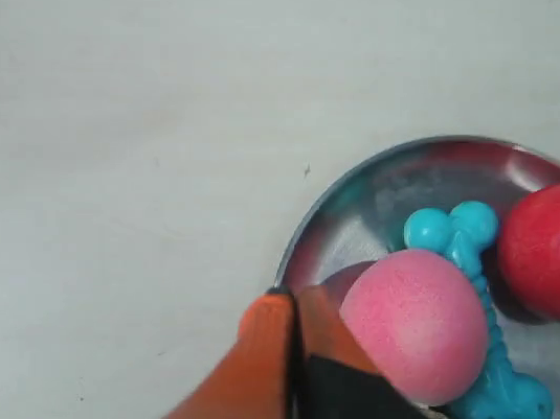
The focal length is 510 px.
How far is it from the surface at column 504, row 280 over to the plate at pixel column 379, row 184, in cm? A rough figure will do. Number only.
10
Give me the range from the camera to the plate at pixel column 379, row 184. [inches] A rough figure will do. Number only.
13
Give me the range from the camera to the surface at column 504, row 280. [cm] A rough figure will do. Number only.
32
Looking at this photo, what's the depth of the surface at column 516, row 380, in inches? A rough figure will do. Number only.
11
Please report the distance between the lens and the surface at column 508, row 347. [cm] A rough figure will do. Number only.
32
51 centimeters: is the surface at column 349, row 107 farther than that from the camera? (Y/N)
N.
